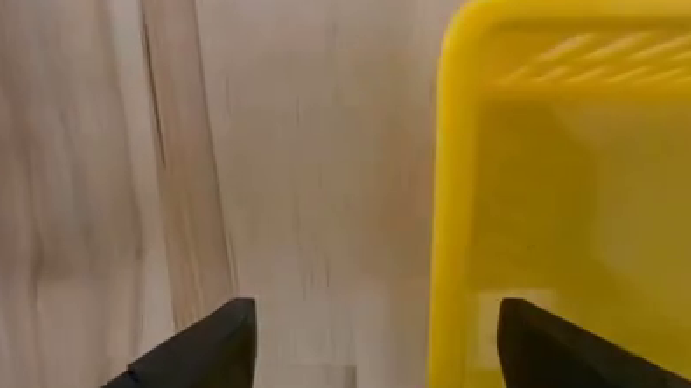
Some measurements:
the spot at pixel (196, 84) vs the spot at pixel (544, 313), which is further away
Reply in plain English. When the spot at pixel (196, 84) and the spot at pixel (544, 313) are compared by camera distance, the farther is the spot at pixel (196, 84).
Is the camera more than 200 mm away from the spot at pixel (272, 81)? No.
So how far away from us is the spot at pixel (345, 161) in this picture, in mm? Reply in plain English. The spot at pixel (345, 161) appears at a camera distance of 138 mm.
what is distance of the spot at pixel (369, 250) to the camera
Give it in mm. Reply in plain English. The range from the camera to the spot at pixel (369, 250) is 142 mm.
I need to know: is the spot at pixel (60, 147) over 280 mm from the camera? No.
